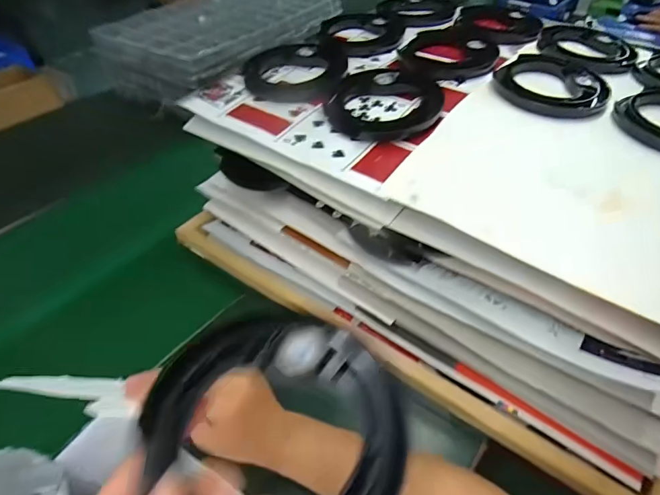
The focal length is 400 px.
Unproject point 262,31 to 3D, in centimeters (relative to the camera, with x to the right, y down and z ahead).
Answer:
(-13.9, -45.5, 85.3)

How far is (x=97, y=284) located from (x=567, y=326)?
64.0cm

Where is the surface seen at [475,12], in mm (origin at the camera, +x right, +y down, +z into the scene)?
(231, -372, 607)

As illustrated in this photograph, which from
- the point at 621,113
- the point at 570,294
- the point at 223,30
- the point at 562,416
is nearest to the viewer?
the point at 570,294

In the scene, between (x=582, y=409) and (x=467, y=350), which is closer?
(x=582, y=409)

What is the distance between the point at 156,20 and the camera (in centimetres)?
89.3

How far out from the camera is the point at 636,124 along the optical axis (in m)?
0.396

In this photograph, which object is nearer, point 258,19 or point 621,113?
point 621,113

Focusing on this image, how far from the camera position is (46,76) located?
211.5 cm

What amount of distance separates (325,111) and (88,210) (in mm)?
443

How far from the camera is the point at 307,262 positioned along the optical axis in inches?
17.98

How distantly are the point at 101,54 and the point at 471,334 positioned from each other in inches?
36.85

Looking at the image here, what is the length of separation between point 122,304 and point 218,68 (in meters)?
0.451

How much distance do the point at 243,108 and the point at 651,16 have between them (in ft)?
4.160

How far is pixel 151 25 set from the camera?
2.835ft

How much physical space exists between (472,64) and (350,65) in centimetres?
15.7

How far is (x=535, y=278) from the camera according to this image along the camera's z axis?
31.5 cm

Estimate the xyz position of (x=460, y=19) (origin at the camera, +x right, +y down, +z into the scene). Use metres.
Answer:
(0.204, -0.353, 0.597)

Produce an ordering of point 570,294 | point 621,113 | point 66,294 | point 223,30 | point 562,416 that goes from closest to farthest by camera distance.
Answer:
point 570,294, point 562,416, point 621,113, point 66,294, point 223,30

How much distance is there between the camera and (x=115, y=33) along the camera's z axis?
0.835 m

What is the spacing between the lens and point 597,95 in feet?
1.374

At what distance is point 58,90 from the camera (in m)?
2.209

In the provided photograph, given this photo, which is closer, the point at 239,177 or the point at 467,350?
the point at 467,350
